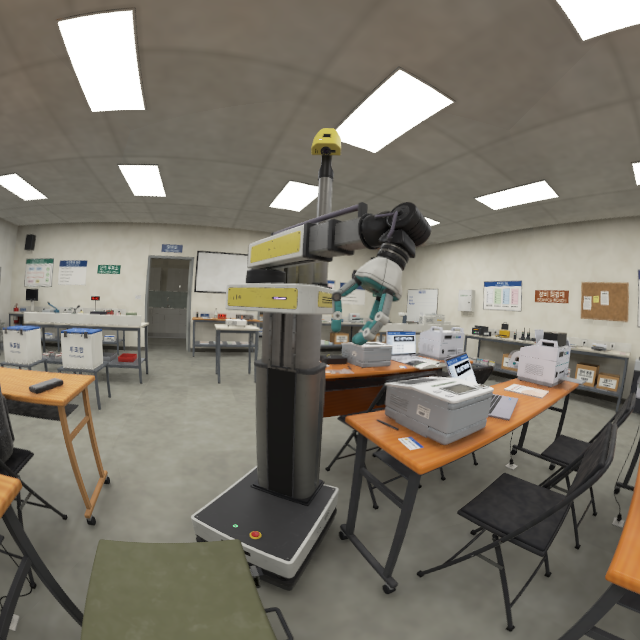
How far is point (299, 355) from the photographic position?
3.599 feet

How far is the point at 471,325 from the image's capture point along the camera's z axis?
543.1 centimetres

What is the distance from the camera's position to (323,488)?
123.0 cm

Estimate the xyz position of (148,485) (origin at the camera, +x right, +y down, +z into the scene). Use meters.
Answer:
(-1.072, 1.034, 1.307)

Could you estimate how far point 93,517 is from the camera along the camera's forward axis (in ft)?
2.734

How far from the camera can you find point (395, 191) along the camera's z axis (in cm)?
368.1

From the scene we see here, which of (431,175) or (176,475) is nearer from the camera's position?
(176,475)

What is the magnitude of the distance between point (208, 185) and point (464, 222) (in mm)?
4467

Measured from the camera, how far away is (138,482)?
130.5 centimetres

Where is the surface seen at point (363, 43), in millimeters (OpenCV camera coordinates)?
(282, -1795, 1169)

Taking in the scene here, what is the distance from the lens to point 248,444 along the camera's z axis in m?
2.098

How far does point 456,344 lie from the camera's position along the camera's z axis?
244.6cm

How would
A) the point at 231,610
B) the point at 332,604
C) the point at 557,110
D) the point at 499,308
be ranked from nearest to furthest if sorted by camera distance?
the point at 231,610 → the point at 332,604 → the point at 557,110 → the point at 499,308

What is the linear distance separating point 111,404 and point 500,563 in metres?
3.420

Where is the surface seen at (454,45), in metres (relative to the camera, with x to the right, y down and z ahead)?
(0.861, -1.758, 1.019)

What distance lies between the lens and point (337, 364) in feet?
6.935

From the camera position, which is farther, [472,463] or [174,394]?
[174,394]

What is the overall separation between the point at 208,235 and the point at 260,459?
5.822m

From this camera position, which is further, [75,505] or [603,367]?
[603,367]

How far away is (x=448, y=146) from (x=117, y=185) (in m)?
4.529

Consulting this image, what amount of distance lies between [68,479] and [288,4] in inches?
124.74

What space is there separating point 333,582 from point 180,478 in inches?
46.05

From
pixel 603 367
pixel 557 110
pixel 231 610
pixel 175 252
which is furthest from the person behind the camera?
pixel 175 252
